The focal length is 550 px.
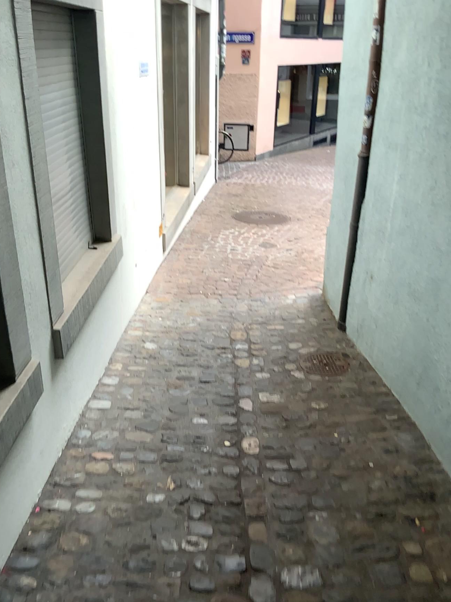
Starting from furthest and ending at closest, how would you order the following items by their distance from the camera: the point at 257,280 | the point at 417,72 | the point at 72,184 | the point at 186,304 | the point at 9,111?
the point at 257,280
the point at 186,304
the point at 72,184
the point at 417,72
the point at 9,111

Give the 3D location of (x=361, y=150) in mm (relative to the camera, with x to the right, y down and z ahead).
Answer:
(799, -888, 3254)

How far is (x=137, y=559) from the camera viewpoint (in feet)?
6.03

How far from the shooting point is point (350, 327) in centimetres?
351

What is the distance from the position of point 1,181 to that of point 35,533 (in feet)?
3.91

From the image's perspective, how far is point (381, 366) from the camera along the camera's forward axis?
2.97 metres

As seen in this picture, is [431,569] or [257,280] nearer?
[431,569]

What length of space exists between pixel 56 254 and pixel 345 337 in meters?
1.97

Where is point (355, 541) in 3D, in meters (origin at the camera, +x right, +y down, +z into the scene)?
(0.46, 0.84, 1.95)

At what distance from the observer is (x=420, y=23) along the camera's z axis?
2.35 m

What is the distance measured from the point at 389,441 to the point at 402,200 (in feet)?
3.71

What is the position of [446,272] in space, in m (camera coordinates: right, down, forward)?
(0.90, -0.11, 2.26)

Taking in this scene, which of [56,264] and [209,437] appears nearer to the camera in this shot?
[56,264]

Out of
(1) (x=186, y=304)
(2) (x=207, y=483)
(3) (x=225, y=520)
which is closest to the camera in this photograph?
(3) (x=225, y=520)

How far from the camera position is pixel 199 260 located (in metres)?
4.99

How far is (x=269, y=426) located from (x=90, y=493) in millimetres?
893

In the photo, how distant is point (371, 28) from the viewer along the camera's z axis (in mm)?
2950

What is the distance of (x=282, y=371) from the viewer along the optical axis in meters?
3.15

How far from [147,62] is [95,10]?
24.4 inches

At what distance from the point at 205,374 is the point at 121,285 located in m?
0.75

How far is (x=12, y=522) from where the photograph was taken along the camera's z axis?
185 centimetres

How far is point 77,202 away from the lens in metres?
2.79

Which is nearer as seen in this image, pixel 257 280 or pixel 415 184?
pixel 415 184
